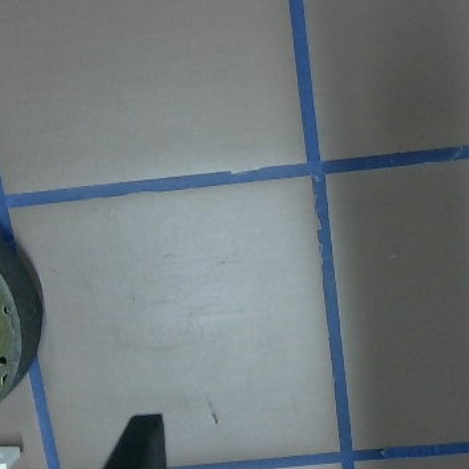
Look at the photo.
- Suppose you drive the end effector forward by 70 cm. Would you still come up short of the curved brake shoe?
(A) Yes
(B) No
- (B)
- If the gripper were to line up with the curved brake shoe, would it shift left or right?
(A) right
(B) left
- (B)
